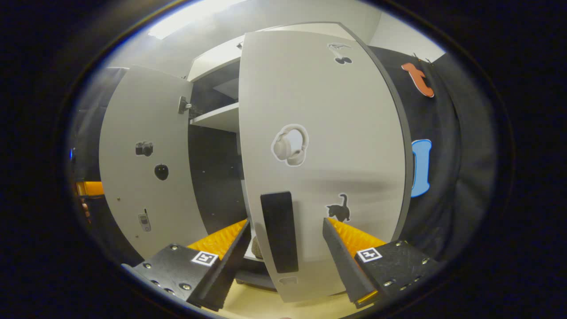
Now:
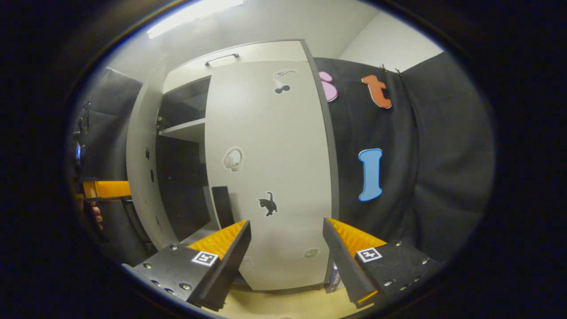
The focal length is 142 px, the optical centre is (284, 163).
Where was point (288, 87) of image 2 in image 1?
[348, 60]
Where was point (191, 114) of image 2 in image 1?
[225, 101]
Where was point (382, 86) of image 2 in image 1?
[421, 74]
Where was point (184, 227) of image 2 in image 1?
[216, 225]
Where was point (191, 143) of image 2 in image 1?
[227, 133]
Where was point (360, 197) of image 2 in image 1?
[411, 192]
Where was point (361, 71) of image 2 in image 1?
[397, 58]
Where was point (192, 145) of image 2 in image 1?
[229, 136]
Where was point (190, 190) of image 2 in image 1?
[227, 185]
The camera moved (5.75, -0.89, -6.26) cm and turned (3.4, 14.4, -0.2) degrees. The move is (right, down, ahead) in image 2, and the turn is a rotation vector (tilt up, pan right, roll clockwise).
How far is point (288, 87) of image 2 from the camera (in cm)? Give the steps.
Match in image 1: (348, 60)
Lens distortion: too large to triangulate
Depth: about 28.6 cm
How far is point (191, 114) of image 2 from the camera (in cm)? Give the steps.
Match in image 1: (225, 101)
Lens distortion: too large to triangulate
Depth: about 50.4 cm
